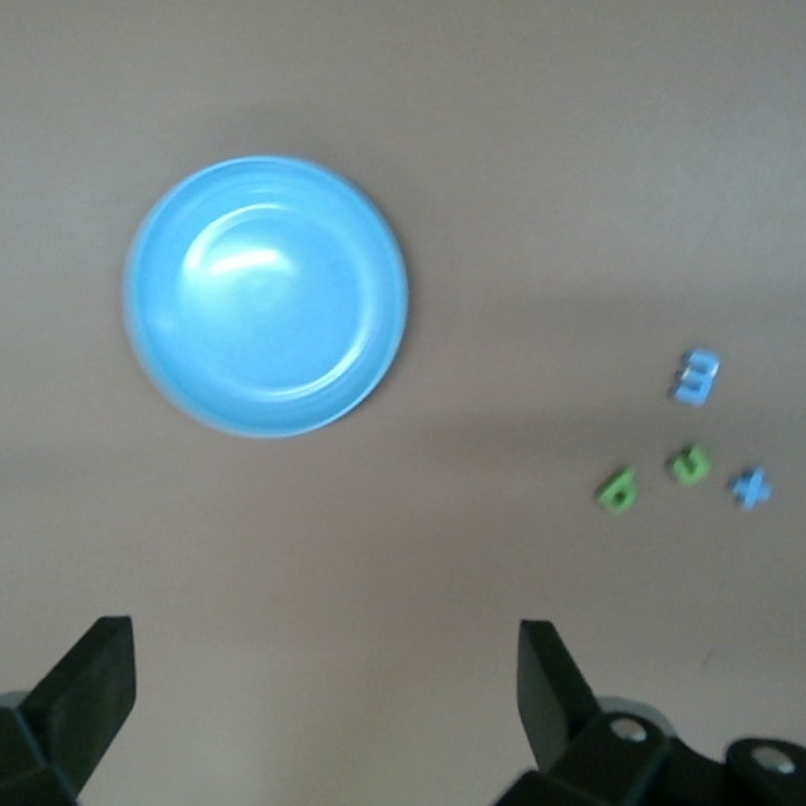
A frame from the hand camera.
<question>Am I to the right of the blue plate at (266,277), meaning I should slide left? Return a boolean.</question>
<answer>true</answer>
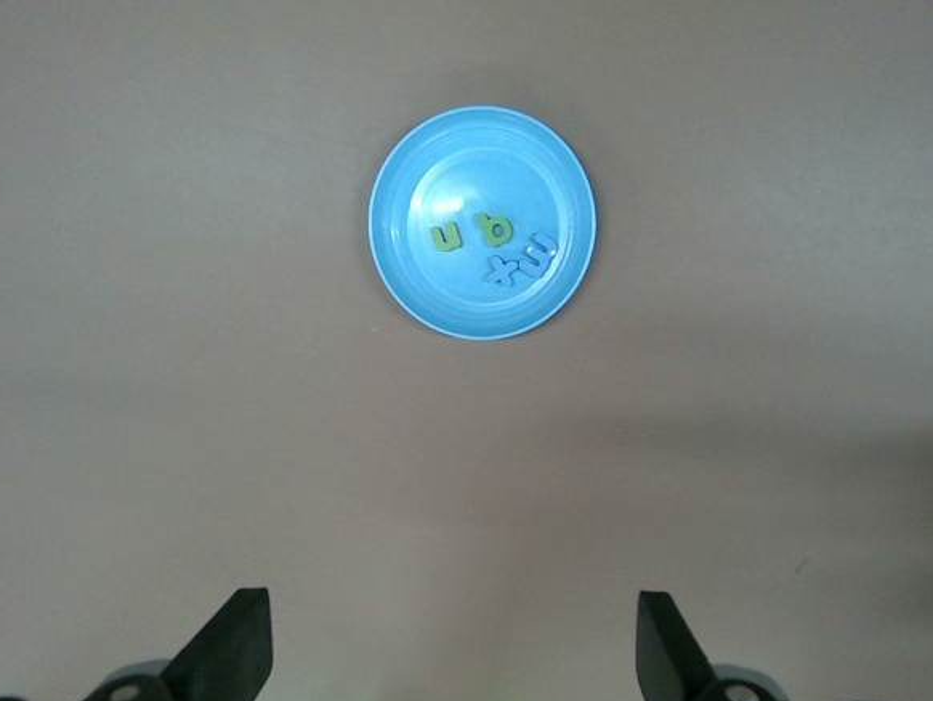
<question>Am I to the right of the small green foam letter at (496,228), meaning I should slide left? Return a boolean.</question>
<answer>false</answer>
